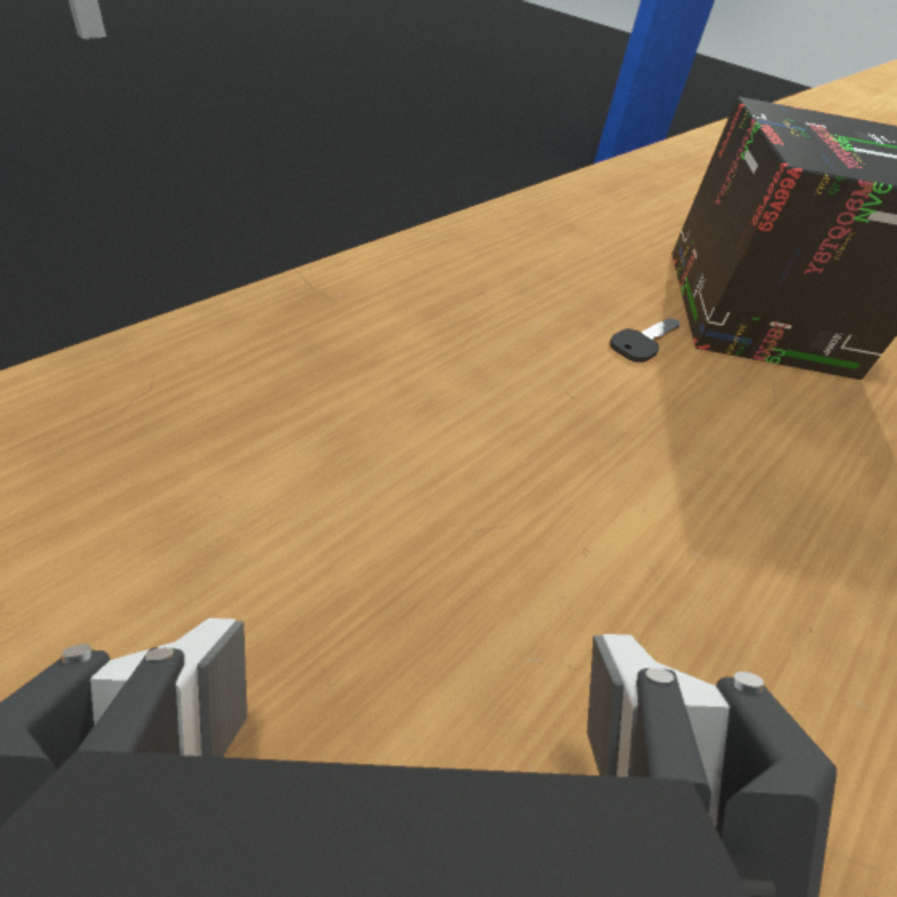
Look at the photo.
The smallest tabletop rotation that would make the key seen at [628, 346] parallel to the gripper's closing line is 44°.
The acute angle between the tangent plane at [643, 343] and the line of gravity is 89°.
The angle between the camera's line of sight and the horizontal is 45°.
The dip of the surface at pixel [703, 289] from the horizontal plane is 90°.
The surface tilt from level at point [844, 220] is 90°.
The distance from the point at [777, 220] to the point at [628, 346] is 8 centimetres.
